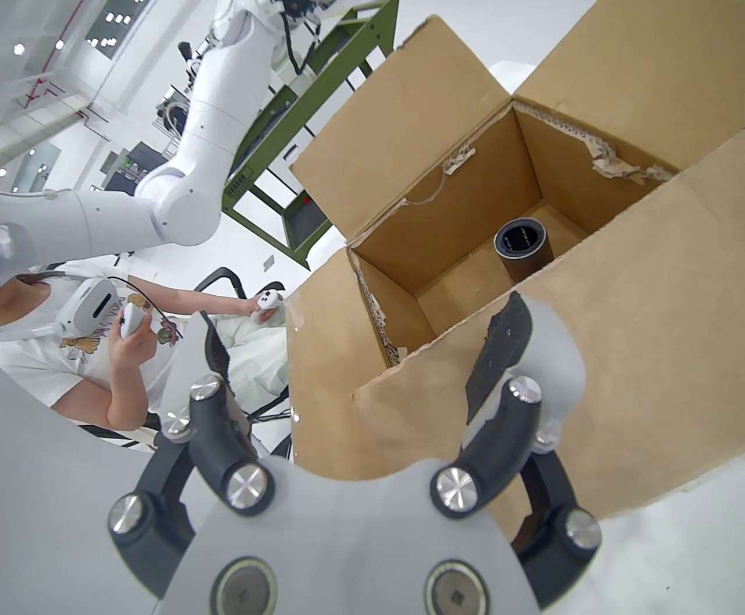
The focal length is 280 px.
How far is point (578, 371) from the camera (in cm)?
7.5
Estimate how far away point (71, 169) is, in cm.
398.3
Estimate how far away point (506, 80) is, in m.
0.49
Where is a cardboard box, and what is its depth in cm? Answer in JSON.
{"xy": [430, 156], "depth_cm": 29.2}
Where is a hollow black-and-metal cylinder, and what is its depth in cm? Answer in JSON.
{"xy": [515, 233], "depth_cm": 30.3}
